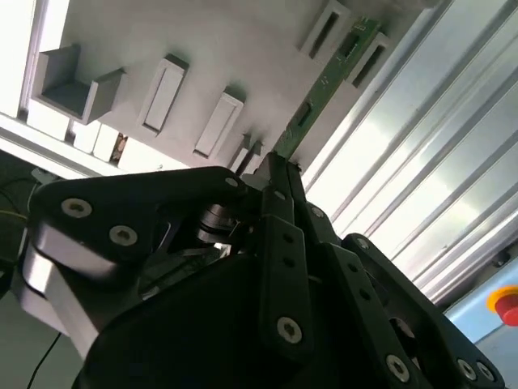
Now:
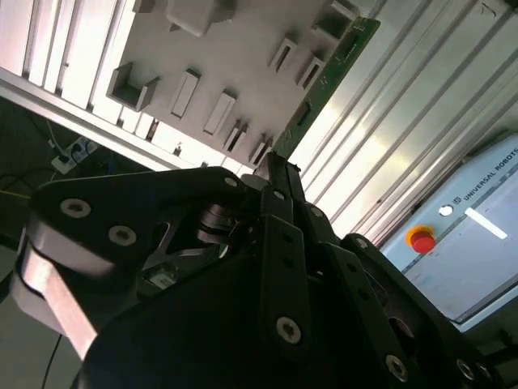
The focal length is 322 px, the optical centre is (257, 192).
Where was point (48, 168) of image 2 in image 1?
[29, 179]
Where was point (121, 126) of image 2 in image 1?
[71, 144]
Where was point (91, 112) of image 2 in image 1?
[24, 122]
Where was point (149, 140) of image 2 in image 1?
[114, 163]
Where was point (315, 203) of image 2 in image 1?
hidden
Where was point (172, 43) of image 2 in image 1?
[142, 12]
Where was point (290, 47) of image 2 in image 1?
[338, 14]
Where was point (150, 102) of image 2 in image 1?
[111, 108]
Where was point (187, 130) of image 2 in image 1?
[169, 149]
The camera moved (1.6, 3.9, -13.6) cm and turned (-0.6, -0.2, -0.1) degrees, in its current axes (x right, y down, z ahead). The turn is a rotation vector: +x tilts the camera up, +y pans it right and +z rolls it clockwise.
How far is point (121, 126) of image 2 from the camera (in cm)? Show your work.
In image 1: (71, 144)
Lens distortion: small
Corrected for the turn = (71, 144) rotated by (0.6, 0.2, 0.1) degrees = (72, 140)
Parallax in x = 72 − 121 = -49 px
Pixels from centre = 72 − 257 = -185 px
Depth = (focal length × move right − pixels from centre × move ahead) ÷ parallax = (322 × 1.6 − (-185) × (-13.6)) ÷ (-49) = (515.2 − 2516) ÷ (-49) = -2000.8 ÷ (-49) = 40.8 cm
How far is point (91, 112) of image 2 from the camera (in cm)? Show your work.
In image 1: (24, 122)
Lens distortion: small
Corrected for the turn = (24, 122) rotated by (0.6, 0.2, 0.1) degrees = (25, 118)
Parallax in x = 25 − 91 = -66 px
Pixels from centre = 25 − 257 = -232 px
Depth = (focal length × move right − pixels from centre × move ahead) ÷ parallax = (322 × 1.6 − (-232) × (-13.6)) ÷ (-66) = (515.2 − 3155.2) ÷ (-66) = -2640 ÷ (-66) = 40.0 cm
